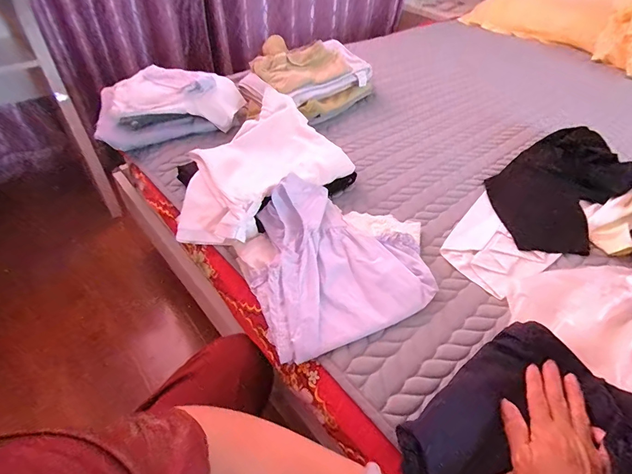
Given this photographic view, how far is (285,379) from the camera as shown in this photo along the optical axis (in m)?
0.52

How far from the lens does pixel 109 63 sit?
142.9cm

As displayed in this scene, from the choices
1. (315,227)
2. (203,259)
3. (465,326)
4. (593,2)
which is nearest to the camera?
(465,326)

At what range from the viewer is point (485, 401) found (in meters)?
0.41

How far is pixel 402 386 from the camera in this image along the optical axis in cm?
44.9

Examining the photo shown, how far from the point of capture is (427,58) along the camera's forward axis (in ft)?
4.33

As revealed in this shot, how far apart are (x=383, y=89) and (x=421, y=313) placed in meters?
0.79

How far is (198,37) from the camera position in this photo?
1585mm

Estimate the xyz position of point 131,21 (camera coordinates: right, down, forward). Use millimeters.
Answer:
(-696, -811, 1361)

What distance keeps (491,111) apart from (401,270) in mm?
718

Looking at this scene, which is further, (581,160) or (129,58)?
(129,58)

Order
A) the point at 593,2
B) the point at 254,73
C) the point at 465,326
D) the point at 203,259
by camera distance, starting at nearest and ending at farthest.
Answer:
the point at 465,326
the point at 203,259
the point at 254,73
the point at 593,2

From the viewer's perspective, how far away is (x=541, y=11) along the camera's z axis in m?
1.50

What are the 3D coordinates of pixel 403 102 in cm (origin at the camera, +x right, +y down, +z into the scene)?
(25.0, -38.7, 103.7)

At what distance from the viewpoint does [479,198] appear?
0.71 meters

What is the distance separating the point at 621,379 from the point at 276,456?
0.40 meters

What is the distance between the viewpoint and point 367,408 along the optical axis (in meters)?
0.44

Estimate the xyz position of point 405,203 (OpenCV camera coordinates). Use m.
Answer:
(0.171, -0.065, 0.689)

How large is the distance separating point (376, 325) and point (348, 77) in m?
0.71

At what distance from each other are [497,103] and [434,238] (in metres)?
0.65

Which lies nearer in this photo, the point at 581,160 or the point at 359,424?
the point at 359,424

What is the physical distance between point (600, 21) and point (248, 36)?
4.774 feet
